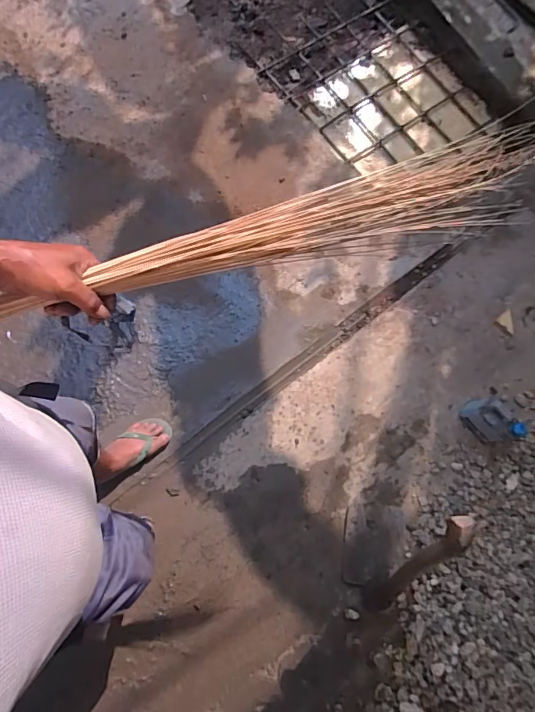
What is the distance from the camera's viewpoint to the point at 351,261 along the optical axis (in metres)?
1.54

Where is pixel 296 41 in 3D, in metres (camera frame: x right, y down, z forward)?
(0.112, -1.256, 1.820)

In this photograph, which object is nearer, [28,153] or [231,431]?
[231,431]

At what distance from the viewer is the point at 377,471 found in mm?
1387

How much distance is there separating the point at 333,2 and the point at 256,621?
2.26 m

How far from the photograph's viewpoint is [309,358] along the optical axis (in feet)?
4.82

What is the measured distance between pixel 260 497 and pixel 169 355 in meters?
0.51

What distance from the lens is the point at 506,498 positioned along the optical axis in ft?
4.48

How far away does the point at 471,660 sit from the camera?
122.7 cm

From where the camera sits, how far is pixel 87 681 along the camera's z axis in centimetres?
116.9

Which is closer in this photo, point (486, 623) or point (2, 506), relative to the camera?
point (2, 506)

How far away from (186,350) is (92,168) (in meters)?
0.73

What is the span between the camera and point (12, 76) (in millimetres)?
1673

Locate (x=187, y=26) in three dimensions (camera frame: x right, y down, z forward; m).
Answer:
(-0.306, -1.257, 1.711)

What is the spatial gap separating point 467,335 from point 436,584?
74.3 cm

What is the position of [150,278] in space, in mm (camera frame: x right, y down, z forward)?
(-135, -90, 521)

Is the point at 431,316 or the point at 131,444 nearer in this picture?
the point at 131,444

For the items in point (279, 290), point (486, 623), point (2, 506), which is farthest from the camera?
point (279, 290)

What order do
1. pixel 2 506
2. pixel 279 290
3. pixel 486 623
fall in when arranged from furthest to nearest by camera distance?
pixel 279 290 > pixel 486 623 > pixel 2 506

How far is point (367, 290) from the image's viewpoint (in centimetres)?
153.6

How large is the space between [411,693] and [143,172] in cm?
174.9

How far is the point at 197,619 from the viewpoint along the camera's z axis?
4.103 feet

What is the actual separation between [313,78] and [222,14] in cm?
46.7
